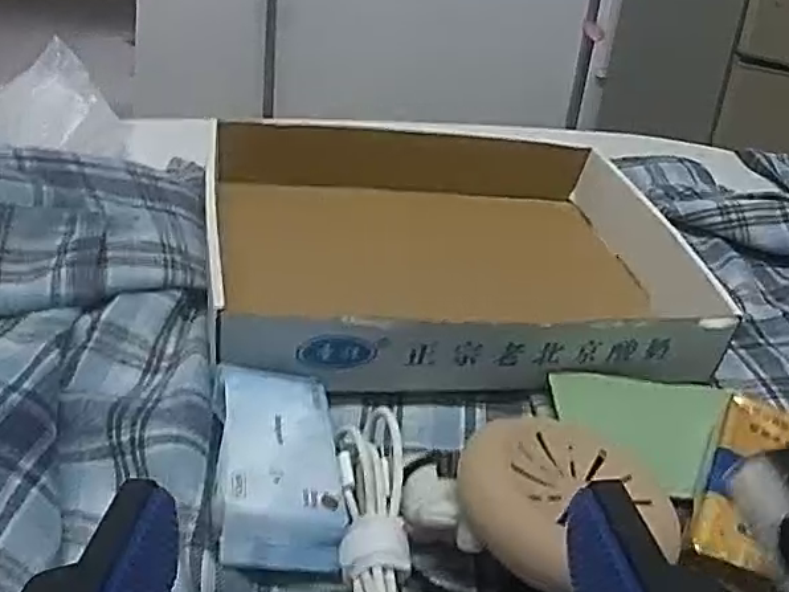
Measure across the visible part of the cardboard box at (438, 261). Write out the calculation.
Real span ≈ 25.5 cm
Opposite edges: (210, 254), (709, 271)
Span in pixels = √((709 - 210)² + (271 - 254)²) = 499 px
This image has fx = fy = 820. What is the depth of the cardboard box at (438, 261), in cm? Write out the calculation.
Distance from the camera = focal length · real span / span in pixels = 820 · 25.5 / 499 = 41.9 cm
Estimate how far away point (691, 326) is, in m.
0.351
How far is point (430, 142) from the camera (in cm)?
47.8
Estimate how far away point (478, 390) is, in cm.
34.5
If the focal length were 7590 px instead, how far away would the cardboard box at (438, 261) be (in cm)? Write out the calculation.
Distance from the camera = focal length · real span / span in pixels = 7590 · 25.5 / 499 = 387.9 cm
